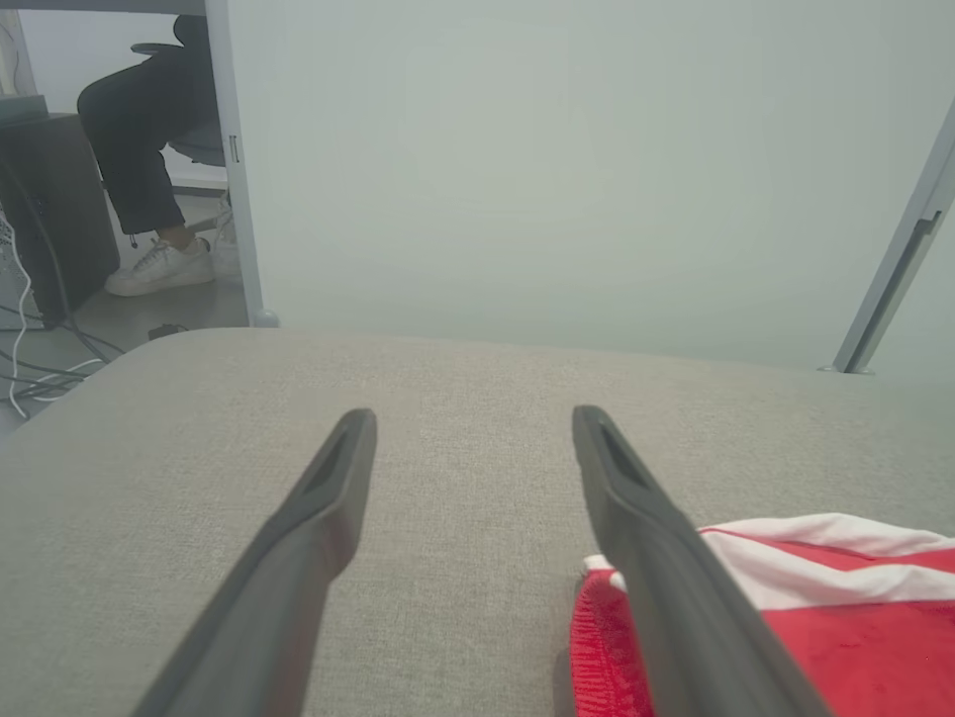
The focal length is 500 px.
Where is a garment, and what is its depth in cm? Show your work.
Position in the image: (145, 104)
Edge pixels: (141, 63), (166, 227)
Span in pixels = √((166 - 141)² + (227 - 63)²) = 166 px
True span ≈ 43.8 cm
Depth = focal length × true span / span in pixels = 500 × 43.8 / 166 = 131.9 cm
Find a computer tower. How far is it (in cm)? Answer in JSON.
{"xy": [36, 160], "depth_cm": 102.1}
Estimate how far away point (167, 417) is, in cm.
34.9
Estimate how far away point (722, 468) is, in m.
0.34
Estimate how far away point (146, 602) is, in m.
0.23
